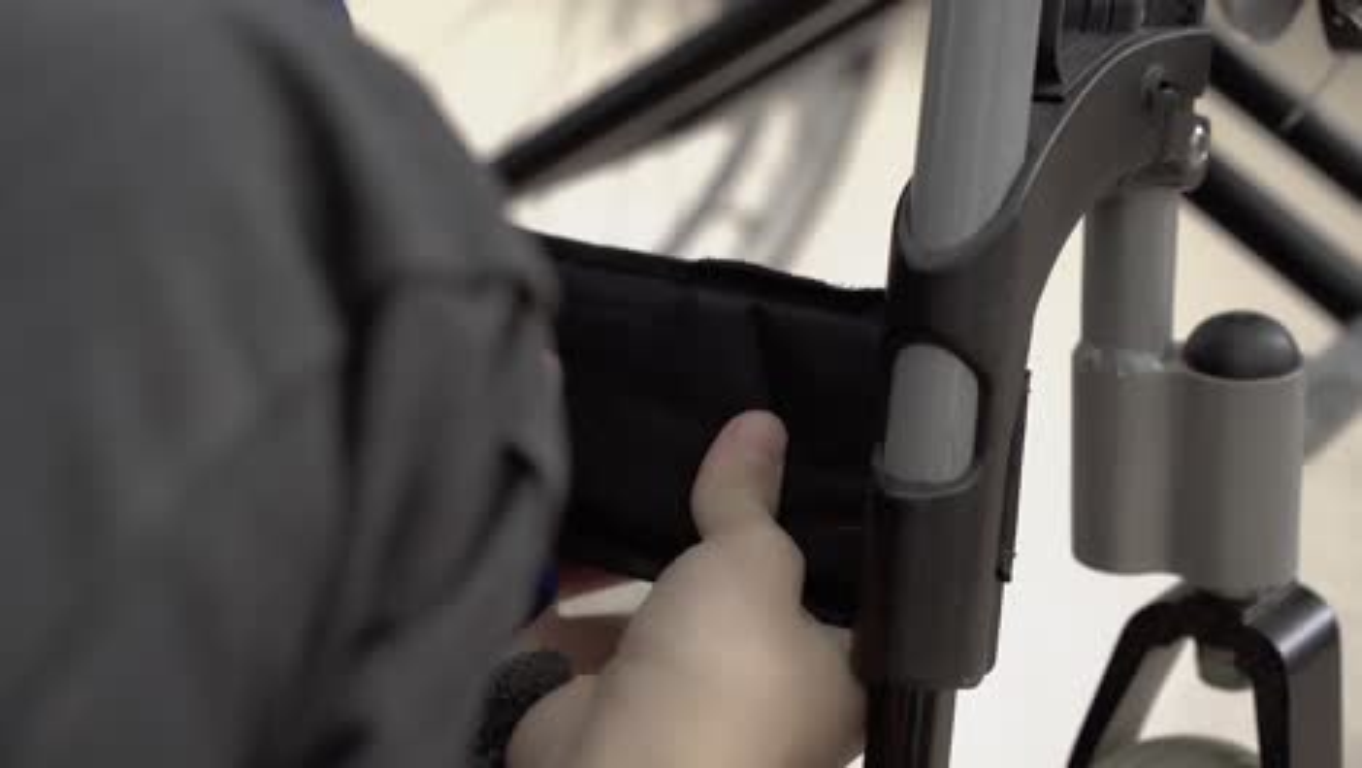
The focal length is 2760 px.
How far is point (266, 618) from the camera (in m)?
0.369
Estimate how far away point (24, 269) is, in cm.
36.1
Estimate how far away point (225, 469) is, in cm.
36.0
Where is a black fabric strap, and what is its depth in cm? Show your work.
Location: (702, 379)
Endpoints: (563, 315), (862, 490)
Size in the image = sqrt((862 - 563)^2 + (490 - 315)^2) = 346 px
Physical size ≈ 8.1 cm
Depth = focal length * physical size / size in the image = 2760 * 8.1 / 346 = 64.6 cm
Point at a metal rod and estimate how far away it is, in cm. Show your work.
Location: (1130, 272)
Endpoints: (1124, 350), (1139, 190)
Size in the image = sqrt((1139 - 1124)^2 + (350 - 190)^2) = 161 px
Physical size ≈ 4.0 cm
Depth = focal length * physical size / size in the image = 2760 * 4.0 / 161 = 68.6 cm
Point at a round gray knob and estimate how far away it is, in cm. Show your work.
Location: (1244, 347)
Endpoints: (1185, 347), (1299, 350)
Size in the image = sqrt((1299 - 1185)^2 + (350 - 347)^2) = 114 px
Physical size ≈ 2.8 cm
Depth = focal length * physical size / size in the image = 2760 * 2.8 / 114 = 67.8 cm
